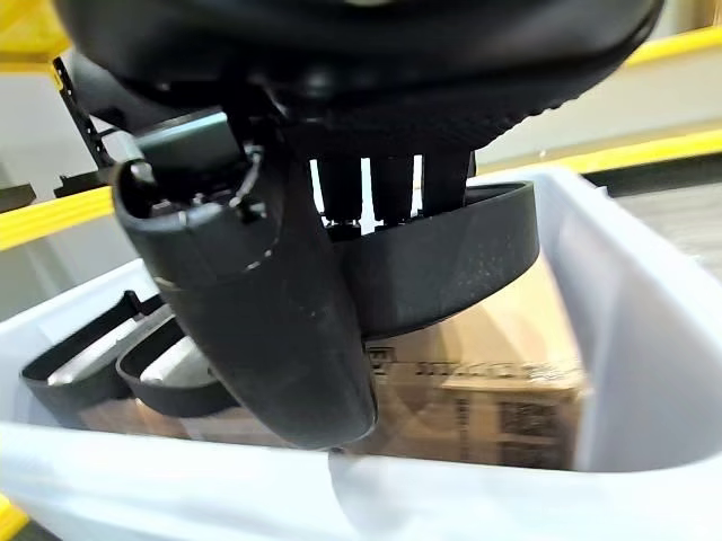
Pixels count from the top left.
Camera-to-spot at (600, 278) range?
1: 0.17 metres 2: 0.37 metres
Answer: 1: 0.17 metres
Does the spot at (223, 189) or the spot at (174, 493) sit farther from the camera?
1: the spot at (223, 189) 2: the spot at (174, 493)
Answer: 2: the spot at (174, 493)
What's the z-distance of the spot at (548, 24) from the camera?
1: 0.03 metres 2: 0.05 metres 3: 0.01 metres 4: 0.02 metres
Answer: 2: 0.05 metres
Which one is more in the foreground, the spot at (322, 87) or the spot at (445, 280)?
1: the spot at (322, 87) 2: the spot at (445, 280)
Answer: 1: the spot at (322, 87)
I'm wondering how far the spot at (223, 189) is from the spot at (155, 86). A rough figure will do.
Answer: 0.02 metres
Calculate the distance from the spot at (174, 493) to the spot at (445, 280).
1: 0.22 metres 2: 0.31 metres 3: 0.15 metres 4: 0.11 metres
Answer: 4: 0.11 metres
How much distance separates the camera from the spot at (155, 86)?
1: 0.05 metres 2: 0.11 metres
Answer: 1: 0.05 metres
